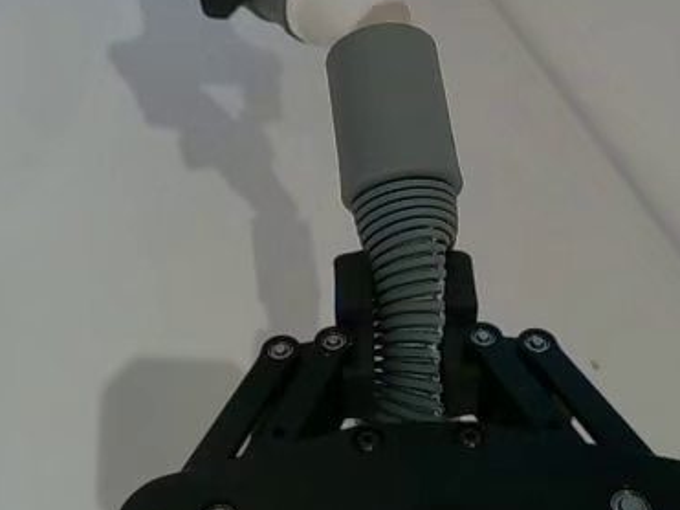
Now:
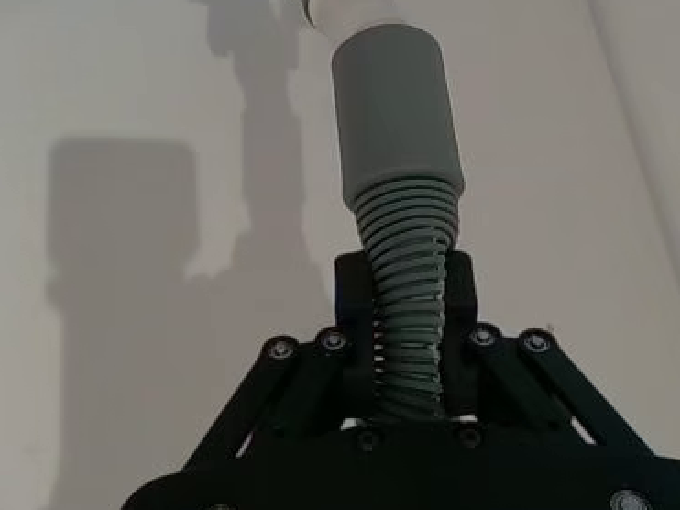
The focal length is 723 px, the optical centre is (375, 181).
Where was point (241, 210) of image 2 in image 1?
[261, 310]
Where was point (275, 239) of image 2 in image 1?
[301, 330]
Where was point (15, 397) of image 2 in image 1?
out of view
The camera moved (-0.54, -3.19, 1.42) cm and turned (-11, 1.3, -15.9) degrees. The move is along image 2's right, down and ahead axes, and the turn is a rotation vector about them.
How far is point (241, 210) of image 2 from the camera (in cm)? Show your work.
In image 1: (261, 310)
Lens distortion: small
Corrected for the turn = (261, 310) rotated by (11, -1.3, 15.9) degrees = (234, 134)
Shift in y = 134 - 210 = -76 px
Pixels from centre = 134 - 181 = -47 px
Depth = (focal length * move down - pixels from centre * move ahead) / shift = (723 * (-3.19) - (-47) * 1.42) / (-76) = (-2306.37 - (-66.74)) / (-76) = -2239.63 / (-76) = 29.5 cm
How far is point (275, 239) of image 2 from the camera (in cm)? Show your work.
In image 1: (301, 330)
Lens distortion: small
Corrected for the turn = (301, 330) rotated by (11, -1.3, 15.9) degrees = (268, 163)
Shift in y = 163 - 239 = -76 px
Pixels from centre = 163 - 181 = -18 px
Depth = (focal length * move down - pixels from centre * move ahead) / shift = (723 * (-3.19) - (-18) * 1.42) / (-76) = (-2306.37 - (-25.56)) / (-76) = -2280.81 / (-76) = 30.0 cm
